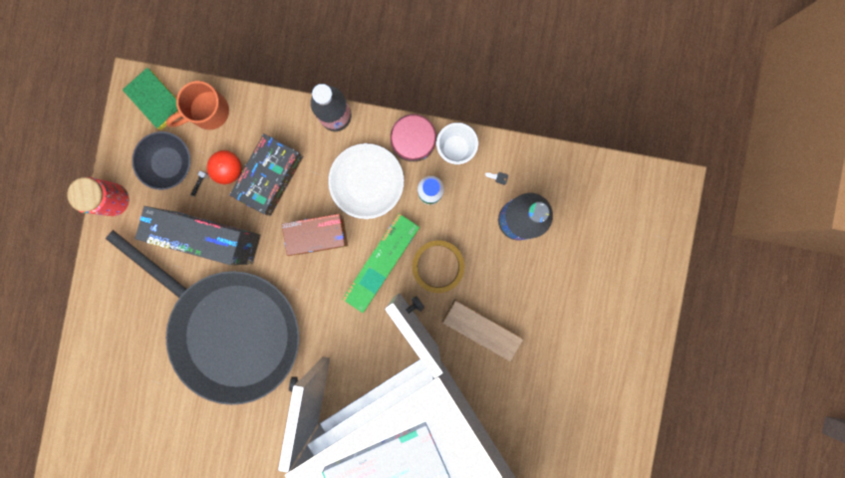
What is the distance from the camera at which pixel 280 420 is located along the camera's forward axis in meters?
1.70

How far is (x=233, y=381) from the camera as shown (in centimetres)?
169.3

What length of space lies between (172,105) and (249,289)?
1.193 feet

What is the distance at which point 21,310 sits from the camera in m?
2.52

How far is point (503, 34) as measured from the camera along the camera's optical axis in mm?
2530

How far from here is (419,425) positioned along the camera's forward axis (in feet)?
4.25

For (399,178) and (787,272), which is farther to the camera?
(787,272)

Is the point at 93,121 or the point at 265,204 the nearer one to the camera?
the point at 265,204

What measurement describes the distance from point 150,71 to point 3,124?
3.509 feet

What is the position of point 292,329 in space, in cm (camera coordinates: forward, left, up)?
(167.2, 23.6, -16.4)

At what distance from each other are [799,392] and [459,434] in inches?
61.14

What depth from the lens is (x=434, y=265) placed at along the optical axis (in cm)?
170.1

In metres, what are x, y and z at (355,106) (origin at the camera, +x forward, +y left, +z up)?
(1.706, 0.125, 0.246)

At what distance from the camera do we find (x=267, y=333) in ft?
5.56

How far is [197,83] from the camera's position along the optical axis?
1.61 m

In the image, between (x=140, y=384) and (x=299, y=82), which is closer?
(x=140, y=384)

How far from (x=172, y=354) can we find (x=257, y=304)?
17.4cm
